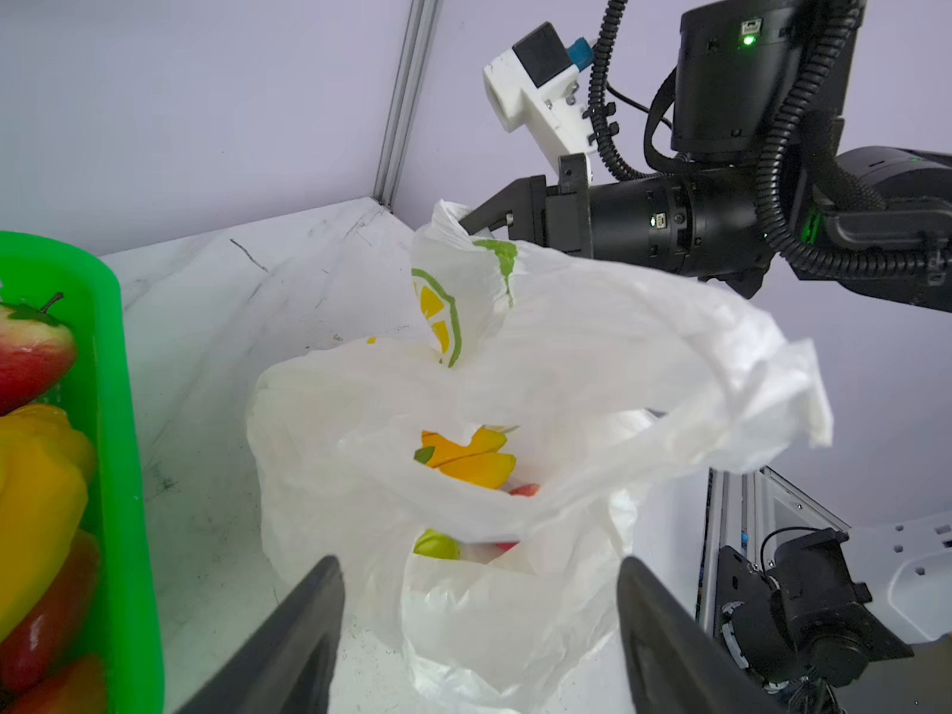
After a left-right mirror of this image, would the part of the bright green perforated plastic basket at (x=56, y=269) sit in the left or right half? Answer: Right.
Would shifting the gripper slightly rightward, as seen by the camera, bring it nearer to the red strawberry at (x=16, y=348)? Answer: No.
